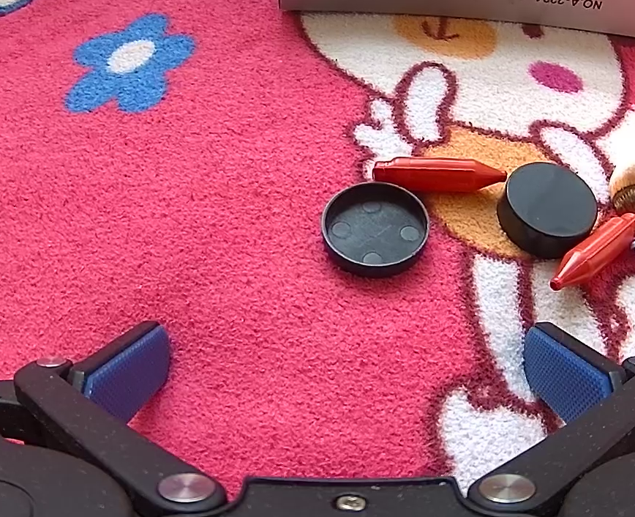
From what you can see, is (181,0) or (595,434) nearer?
(595,434)

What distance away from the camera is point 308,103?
211 millimetres

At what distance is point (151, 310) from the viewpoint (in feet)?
0.52

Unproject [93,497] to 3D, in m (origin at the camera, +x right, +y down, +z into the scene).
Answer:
(-0.028, 0.030, 0.059)

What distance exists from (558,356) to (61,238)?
15.6 centimetres

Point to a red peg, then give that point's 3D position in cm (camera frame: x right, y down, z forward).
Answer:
(438, 175), at (4.0, -2.7, 17.4)

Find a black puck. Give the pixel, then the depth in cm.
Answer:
(550,209), 16.3 cm

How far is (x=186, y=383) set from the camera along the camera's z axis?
0.14 meters

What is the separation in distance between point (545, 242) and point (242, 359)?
0.10 metres

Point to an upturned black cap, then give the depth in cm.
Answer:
[375, 228], 16.9 cm

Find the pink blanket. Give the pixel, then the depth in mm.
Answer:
[24,190], 186 mm

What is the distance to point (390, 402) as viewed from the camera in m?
0.14

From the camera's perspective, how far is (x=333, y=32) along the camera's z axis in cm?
23.9

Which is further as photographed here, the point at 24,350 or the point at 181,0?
the point at 181,0

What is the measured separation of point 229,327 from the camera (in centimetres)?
15.4

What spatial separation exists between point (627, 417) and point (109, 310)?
13.9 cm

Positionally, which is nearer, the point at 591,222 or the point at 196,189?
the point at 591,222

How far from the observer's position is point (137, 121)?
207mm

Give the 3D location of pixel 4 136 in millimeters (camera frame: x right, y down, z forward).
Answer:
(-136, -49, 204)

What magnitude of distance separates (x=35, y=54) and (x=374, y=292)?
0.21m

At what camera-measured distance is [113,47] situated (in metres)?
0.24

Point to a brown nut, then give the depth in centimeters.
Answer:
(633, 186), 16.4 centimeters
